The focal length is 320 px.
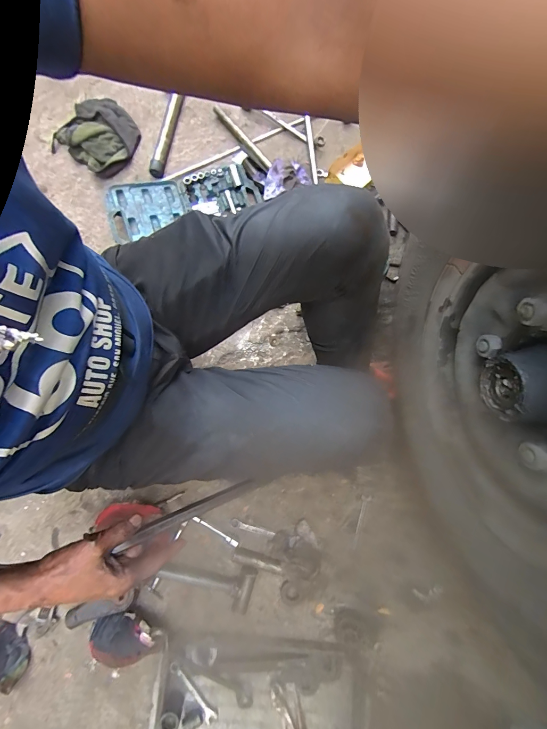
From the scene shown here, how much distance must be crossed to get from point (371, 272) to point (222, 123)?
2.434 feet

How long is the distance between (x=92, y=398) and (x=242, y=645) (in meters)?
0.719

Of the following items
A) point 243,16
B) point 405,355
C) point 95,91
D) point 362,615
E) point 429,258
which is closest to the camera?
point 243,16

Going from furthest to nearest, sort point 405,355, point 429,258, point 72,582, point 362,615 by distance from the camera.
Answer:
point 362,615
point 405,355
point 429,258
point 72,582

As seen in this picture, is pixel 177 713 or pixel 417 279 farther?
pixel 177 713

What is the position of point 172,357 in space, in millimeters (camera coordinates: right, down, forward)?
(-141, -9, 442)

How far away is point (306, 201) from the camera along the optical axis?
373 millimetres

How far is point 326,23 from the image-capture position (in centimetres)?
13.0

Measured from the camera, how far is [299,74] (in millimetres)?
146

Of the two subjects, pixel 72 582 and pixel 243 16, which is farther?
pixel 72 582

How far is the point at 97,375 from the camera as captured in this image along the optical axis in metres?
0.312

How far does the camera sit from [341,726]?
25.98 inches

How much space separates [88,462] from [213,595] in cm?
53.7

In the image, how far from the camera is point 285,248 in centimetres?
38.2

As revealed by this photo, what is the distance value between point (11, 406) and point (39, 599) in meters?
0.236

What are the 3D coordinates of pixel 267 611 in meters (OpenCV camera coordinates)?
(-0.014, 0.567, 0.727)

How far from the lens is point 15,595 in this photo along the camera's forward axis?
31.5 cm

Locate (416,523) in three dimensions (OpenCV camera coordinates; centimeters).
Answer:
(34.2, 37.8, 75.5)

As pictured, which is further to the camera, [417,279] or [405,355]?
[405,355]

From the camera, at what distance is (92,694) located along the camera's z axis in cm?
67.0

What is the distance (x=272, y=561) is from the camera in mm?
717

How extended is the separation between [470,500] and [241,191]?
2.771 ft

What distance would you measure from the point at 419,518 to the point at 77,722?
845 mm
